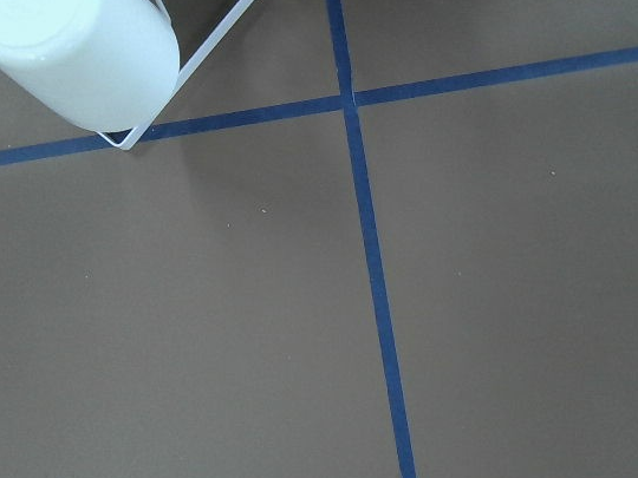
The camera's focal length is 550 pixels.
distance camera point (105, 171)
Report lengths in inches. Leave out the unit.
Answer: 14.5
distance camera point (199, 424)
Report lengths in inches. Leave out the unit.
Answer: 14.3
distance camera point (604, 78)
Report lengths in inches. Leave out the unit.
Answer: 14.2
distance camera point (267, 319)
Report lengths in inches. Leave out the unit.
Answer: 14.3
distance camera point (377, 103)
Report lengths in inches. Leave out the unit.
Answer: 14.4
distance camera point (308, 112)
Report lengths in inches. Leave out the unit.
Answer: 14.4
